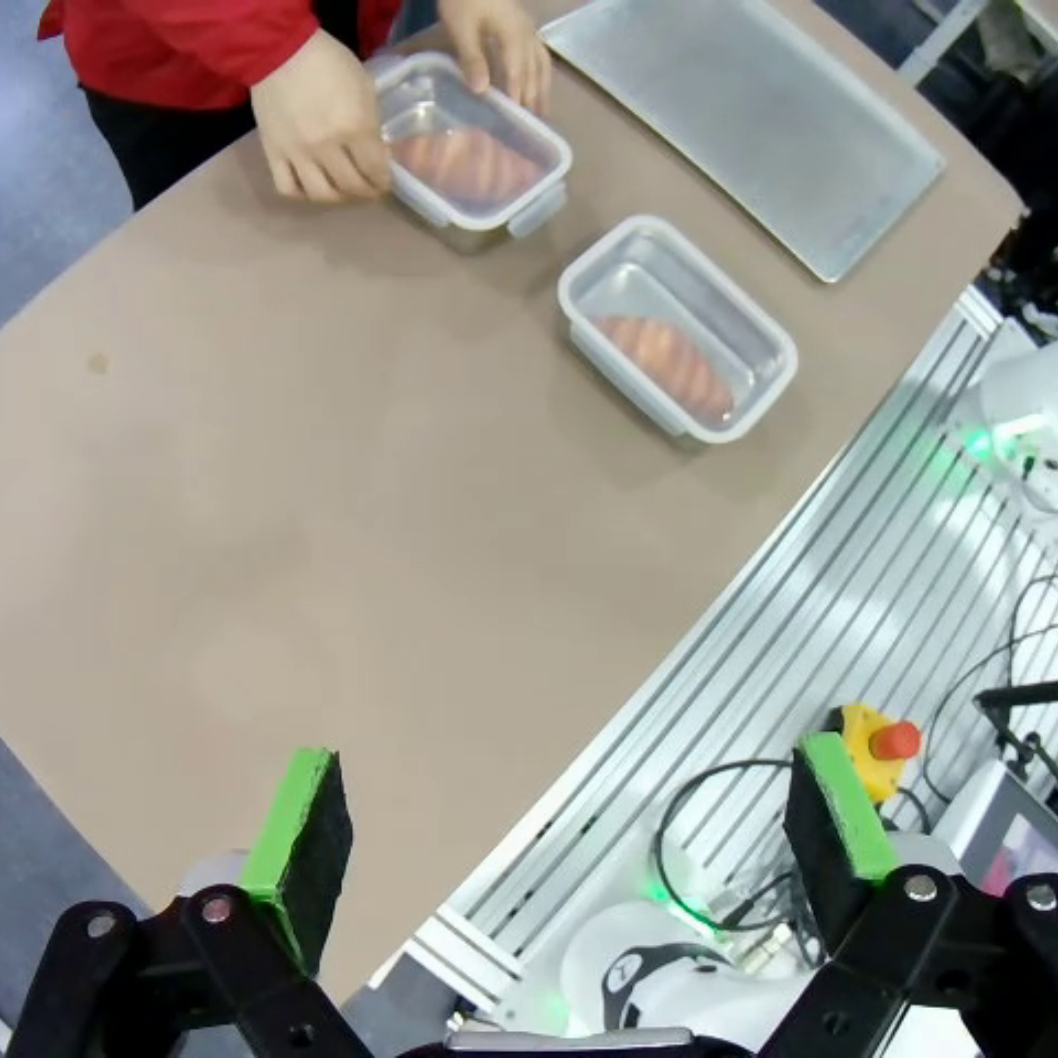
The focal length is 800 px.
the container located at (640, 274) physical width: 19.5 centimetres.
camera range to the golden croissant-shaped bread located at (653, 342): 63.5 centimetres.
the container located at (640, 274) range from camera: 68.5 centimetres.
